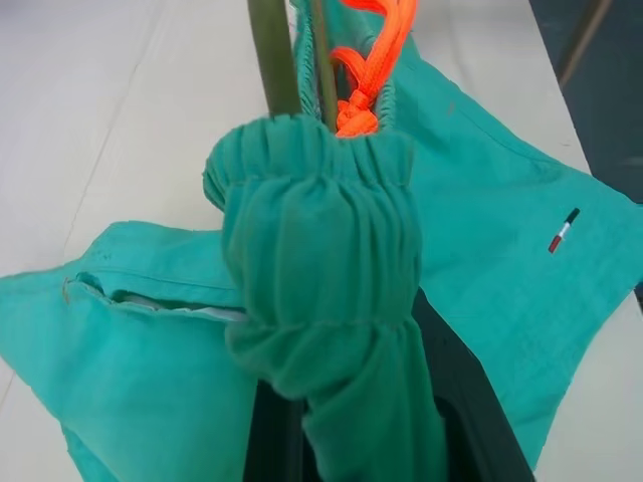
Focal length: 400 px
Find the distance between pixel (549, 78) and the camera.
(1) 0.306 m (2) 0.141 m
(1)
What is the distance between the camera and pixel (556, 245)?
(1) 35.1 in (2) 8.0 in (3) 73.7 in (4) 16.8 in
(2)
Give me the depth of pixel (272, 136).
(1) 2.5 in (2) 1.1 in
(1)
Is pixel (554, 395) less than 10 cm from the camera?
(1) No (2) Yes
(1)
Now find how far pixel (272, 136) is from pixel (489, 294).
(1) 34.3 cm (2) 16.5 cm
(2)
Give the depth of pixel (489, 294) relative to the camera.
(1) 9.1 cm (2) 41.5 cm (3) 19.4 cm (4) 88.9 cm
(3)
